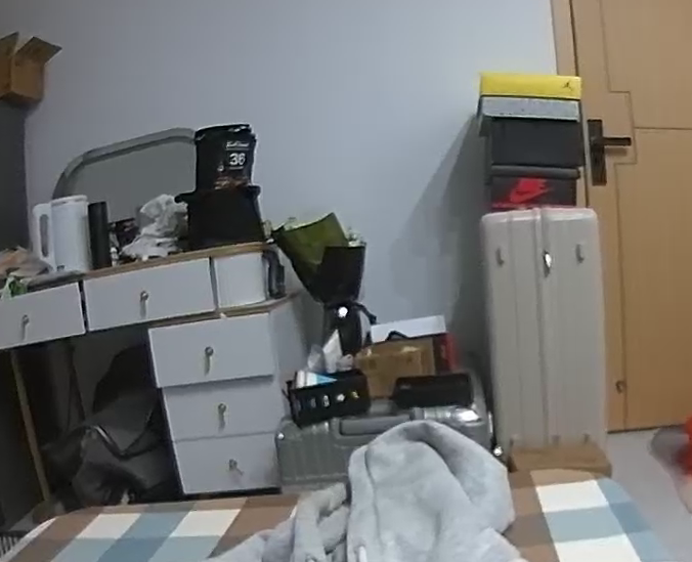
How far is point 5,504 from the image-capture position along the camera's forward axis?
5.505ft

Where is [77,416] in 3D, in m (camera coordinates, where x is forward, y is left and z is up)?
(1.834, 0.861, -0.376)

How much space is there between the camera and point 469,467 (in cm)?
52.6

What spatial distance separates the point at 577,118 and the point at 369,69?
647mm

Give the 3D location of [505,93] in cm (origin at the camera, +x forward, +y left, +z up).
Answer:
(144.2, -35.8, 45.8)

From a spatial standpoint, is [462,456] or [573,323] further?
[573,323]

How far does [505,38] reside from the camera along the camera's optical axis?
171.0cm

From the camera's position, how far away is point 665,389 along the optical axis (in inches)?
68.82

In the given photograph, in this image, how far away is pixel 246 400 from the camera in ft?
5.013

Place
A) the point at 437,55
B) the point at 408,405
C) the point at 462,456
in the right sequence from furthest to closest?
the point at 437,55, the point at 408,405, the point at 462,456

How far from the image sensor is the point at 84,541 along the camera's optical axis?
610mm

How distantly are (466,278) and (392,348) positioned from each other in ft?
1.819

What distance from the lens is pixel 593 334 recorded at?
1400 mm

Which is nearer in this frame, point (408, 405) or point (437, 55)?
point (408, 405)

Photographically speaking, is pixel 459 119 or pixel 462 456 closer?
pixel 462 456

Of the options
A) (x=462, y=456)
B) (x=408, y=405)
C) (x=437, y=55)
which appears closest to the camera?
(x=462, y=456)

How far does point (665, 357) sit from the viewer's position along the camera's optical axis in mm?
1734

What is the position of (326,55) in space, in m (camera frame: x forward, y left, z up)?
(1.798, 0.084, 0.666)

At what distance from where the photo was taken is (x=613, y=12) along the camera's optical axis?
5.360ft

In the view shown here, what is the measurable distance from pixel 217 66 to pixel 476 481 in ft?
5.444

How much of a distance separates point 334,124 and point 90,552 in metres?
1.455

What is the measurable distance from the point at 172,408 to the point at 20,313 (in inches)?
20.44

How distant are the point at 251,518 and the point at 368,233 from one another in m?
1.305
